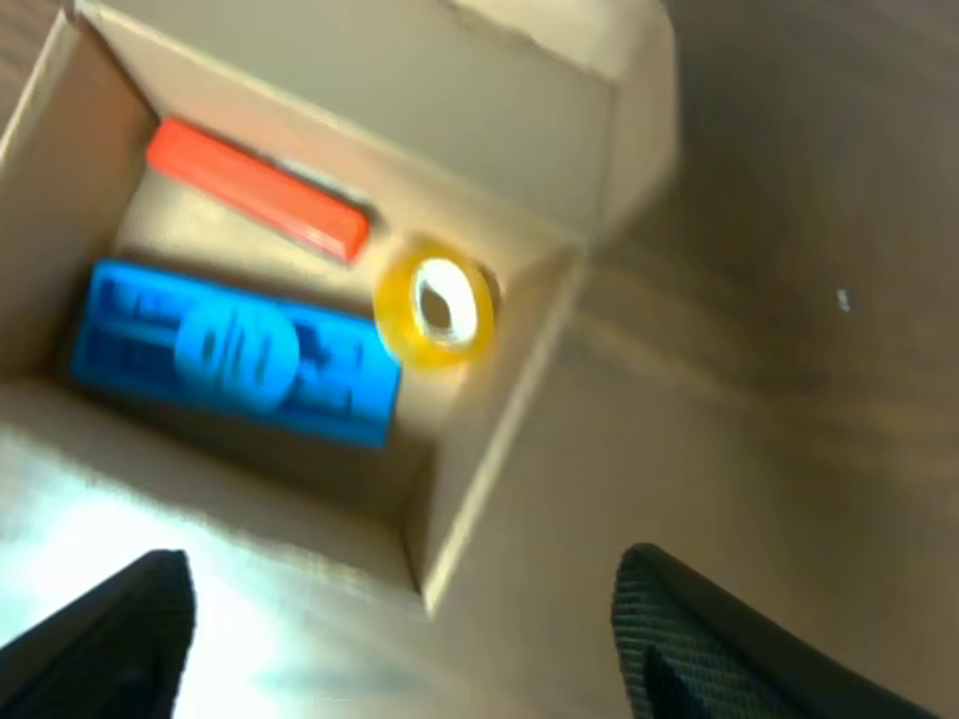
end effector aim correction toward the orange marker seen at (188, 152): Left by 92 millimeters, up by 35 millimeters.
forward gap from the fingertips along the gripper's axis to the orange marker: 218 millimeters.
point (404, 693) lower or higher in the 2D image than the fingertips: Lower.
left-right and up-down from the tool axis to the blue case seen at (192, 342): Left by 90 millimeters, down by 40 millimeters.
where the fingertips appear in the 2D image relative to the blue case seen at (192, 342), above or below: Below.
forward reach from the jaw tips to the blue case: 186 millimeters.
